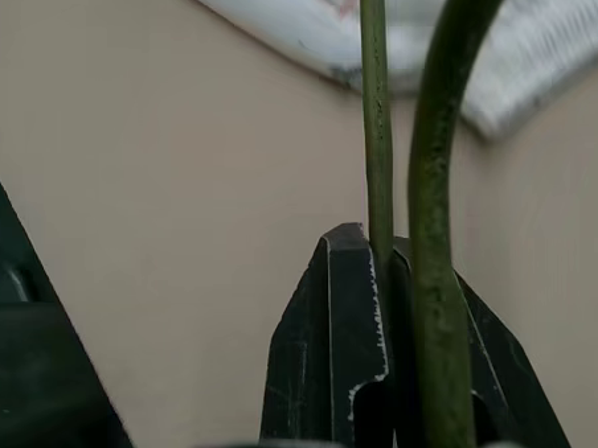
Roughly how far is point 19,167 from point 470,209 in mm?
144

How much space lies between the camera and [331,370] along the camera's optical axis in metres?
0.06

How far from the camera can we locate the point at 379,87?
0.09 m

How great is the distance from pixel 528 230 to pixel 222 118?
10.7 centimetres

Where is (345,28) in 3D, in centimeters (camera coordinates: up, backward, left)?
(6.4, -17.0, -1.6)

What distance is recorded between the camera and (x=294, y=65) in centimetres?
18.0

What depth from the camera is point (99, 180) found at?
6.64 inches

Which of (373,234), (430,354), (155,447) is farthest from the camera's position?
(155,447)

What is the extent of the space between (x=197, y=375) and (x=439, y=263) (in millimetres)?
110

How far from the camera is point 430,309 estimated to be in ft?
0.21

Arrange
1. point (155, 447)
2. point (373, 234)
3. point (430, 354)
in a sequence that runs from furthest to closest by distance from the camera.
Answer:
point (155, 447) > point (373, 234) > point (430, 354)

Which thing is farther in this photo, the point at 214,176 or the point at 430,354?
the point at 214,176

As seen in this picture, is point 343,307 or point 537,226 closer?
point 343,307

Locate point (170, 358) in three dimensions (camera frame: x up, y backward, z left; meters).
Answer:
(-0.039, -0.156, 0.037)

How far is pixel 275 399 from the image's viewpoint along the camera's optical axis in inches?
2.44

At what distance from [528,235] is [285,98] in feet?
0.30

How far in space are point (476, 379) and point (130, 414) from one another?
11.9 centimetres

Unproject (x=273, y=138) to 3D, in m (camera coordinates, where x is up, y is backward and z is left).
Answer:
(0.029, -0.174, 0.008)

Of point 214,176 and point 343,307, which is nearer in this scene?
point 343,307

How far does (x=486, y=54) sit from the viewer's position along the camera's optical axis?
17.0cm

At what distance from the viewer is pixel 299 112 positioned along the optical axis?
17.6 centimetres

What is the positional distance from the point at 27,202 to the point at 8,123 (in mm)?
28

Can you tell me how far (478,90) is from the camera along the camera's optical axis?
0.17 metres
